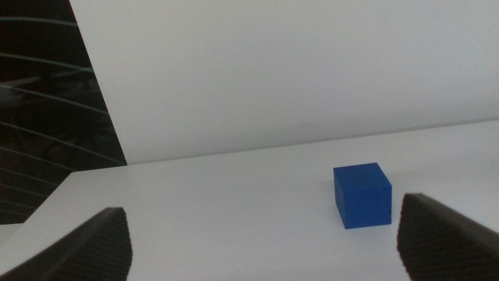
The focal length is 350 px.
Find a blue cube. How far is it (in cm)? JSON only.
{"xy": [362, 186], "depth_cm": 37.1}
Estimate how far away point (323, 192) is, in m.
0.46
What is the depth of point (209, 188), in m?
0.51
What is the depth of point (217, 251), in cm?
38.9
